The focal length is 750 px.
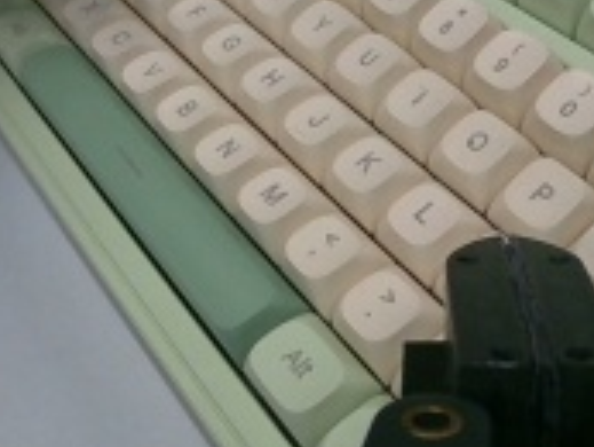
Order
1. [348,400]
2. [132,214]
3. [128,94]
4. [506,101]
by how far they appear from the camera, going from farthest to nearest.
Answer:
[128,94]
[132,214]
[506,101]
[348,400]

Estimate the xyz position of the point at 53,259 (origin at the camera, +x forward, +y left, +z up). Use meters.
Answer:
(0.213, 0.063, -0.010)

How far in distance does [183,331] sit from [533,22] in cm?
10.4

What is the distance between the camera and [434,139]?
159mm

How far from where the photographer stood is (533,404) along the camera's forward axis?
70 mm

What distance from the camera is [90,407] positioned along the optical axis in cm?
18.2

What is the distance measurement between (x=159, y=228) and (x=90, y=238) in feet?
0.070

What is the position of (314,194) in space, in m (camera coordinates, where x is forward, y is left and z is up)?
(0.161, -0.004, 0.006)

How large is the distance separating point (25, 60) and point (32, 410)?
3.74 inches

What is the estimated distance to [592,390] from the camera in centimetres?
6.8

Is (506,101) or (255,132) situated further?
(255,132)

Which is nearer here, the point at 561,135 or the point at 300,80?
the point at 561,135

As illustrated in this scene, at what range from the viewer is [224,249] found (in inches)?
6.34

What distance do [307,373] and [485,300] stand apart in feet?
0.199

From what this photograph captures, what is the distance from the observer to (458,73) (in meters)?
0.166

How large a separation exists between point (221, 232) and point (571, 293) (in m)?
0.097

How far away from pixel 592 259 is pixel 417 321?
1.33 inches

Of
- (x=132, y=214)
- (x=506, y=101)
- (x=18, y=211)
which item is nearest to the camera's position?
(x=506, y=101)

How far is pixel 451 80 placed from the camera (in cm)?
16.8

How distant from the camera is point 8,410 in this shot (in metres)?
0.190

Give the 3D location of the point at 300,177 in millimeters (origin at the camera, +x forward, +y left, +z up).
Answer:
(165, -2, 10)

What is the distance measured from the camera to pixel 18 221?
0.740ft

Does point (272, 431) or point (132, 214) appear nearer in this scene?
point (272, 431)
